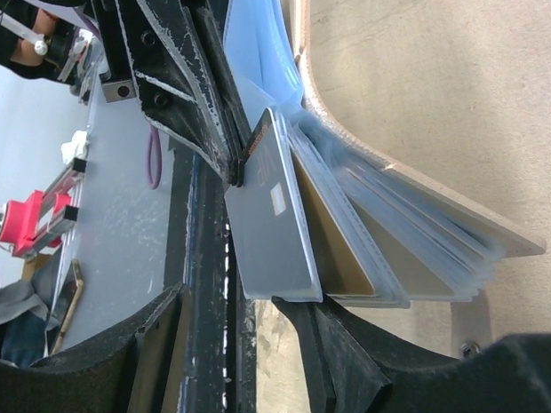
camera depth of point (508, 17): 21.5 cm
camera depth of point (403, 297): 11.9 cm
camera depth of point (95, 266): 60.4 cm
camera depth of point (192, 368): 34.7 cm
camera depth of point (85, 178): 78.7 cm
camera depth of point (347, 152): 13.7 cm
